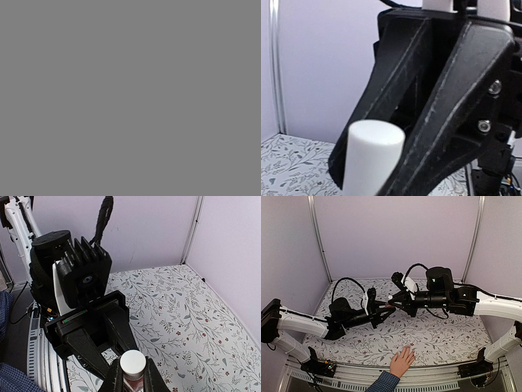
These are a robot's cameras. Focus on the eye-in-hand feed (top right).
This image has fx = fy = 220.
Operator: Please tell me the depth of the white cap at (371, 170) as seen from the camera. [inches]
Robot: 2.3
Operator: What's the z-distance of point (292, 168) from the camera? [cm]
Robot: 57.1
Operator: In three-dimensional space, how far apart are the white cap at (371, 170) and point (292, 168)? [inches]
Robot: 24.1
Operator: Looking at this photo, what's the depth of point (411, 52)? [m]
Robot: 0.085
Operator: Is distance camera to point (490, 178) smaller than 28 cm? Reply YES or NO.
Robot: NO.
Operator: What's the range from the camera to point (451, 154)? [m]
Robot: 0.093
